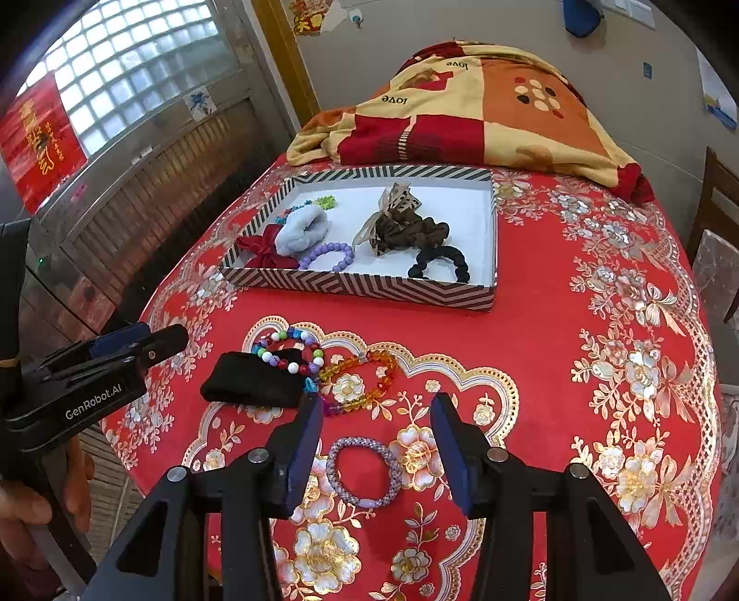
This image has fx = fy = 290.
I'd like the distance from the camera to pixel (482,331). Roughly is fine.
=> 24 cm.
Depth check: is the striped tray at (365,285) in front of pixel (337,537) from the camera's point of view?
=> No.
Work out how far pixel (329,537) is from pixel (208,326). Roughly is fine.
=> 29 cm.
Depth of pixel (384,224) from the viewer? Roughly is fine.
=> 31 cm.
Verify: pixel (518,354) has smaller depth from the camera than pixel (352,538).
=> No.
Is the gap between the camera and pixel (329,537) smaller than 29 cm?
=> Yes.
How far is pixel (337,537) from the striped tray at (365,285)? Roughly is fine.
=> 22 cm.
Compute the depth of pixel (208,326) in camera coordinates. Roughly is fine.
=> 33 cm.
